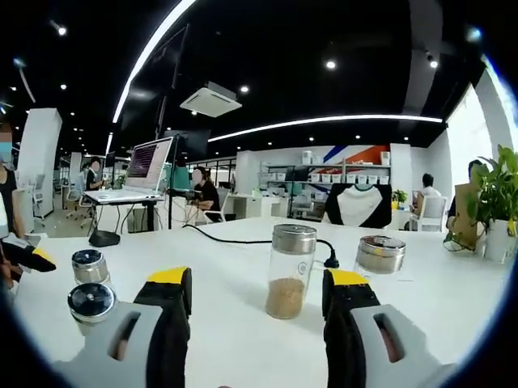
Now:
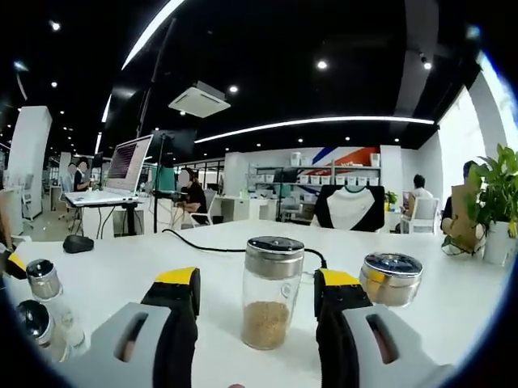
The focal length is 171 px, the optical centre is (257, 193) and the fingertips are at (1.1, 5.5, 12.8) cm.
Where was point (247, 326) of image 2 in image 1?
[270, 299]
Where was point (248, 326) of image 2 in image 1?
[271, 299]
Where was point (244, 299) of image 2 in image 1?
[268, 275]
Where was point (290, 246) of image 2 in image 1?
[305, 229]
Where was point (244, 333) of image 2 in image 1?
[268, 305]
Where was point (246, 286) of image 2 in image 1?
[271, 264]
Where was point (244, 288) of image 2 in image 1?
[270, 267]
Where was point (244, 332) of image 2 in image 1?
[268, 304]
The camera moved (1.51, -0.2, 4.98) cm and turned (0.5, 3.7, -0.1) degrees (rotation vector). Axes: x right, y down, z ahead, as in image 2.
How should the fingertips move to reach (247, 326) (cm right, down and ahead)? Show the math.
Match in image 1: (270, 299)
Lens distortion: too large to triangulate
Depth: about 13.6 cm
Right of the camera: about -1.0 cm
Down from the camera: about 13.7 cm
From the fingertips = (right, down, depth) - fingertips = (-1.0, 13.7, 13.6) - (1.1, 5.5, 12.8) = (-2.1, 8.2, 0.8) cm
Would the fingertips close on that exact spot? no
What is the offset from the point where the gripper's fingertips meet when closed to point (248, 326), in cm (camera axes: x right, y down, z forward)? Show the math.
Match in image 1: (271, 299)
Lens distortion: too large to triangulate
Depth: about 13.5 cm
Right of the camera: about -0.9 cm
Down from the camera: about 13.6 cm
From the fingertips = (right, down, depth) - fingertips = (-0.9, 13.6, 13.5) - (1.1, 5.5, 12.8) = (-2.0, 8.1, 0.7) cm
Would the fingertips close on that exact spot? no
